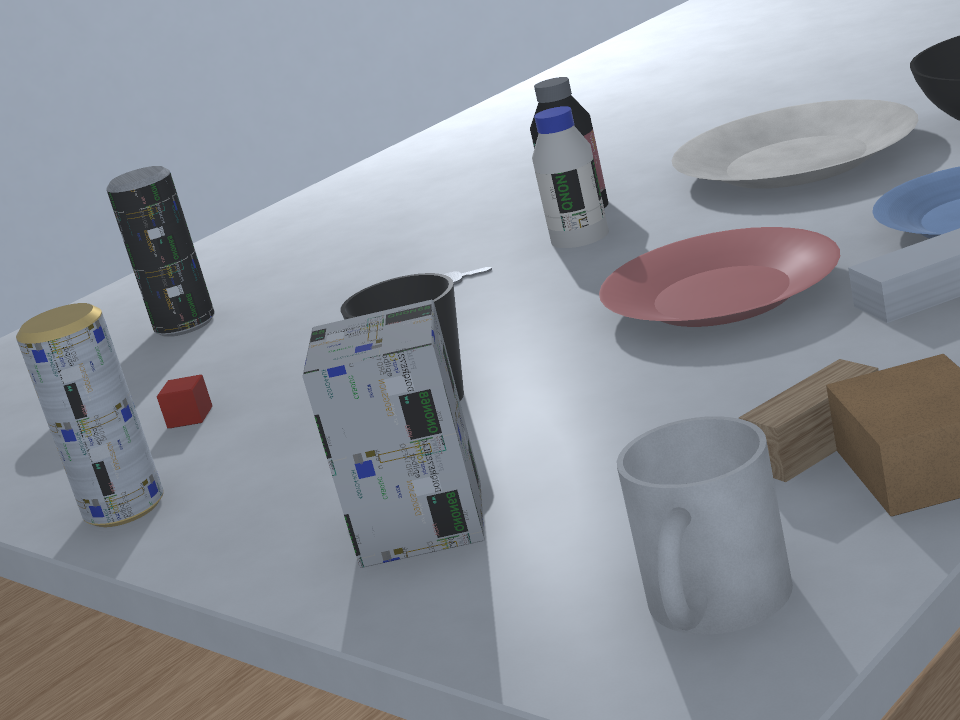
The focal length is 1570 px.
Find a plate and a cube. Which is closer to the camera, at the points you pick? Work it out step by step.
Plate: at (795, 143), depth ≈ 138.6 cm
Cube: at (184, 401), depth ≈ 110.5 cm
Compare the depths: 110.5 < 138.6
Answer: cube
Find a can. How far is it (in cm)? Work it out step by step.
Location: (161, 250)
Edge pixels: (134, 170), (188, 332)
Size in pixels = sqrt((188 - 134)^2 + (332 - 170)^2) = 171 px
True size ≈ 13.9 cm
Depth = focal length * true size / size in pixels = 1570 * 13.9 / 171 = 127.6 cm
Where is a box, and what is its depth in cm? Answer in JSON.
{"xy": [902, 432], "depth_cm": 76.9}
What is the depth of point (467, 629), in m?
0.775
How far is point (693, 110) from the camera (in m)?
1.587
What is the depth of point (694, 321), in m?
1.049
